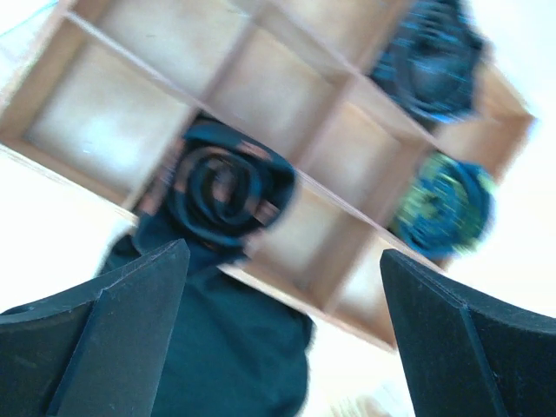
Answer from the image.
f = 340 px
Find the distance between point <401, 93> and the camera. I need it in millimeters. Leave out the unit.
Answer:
260
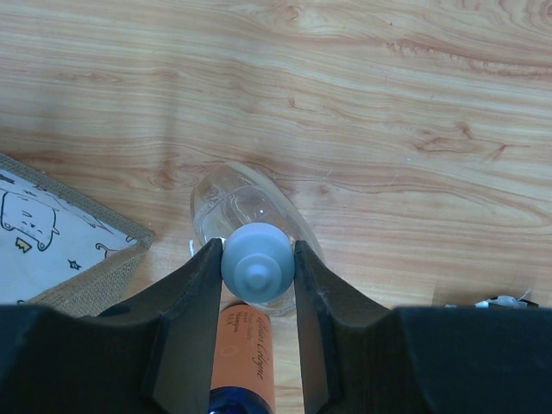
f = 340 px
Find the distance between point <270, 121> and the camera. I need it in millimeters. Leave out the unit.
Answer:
301
